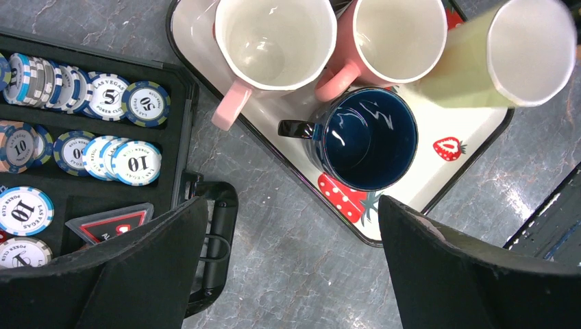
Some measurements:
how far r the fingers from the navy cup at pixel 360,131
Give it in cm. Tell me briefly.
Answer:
About 20.7 centimeters from the navy cup at pixel 360,131.
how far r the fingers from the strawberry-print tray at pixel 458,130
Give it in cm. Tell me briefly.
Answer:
About 30.8 centimeters from the strawberry-print tray at pixel 458,130.
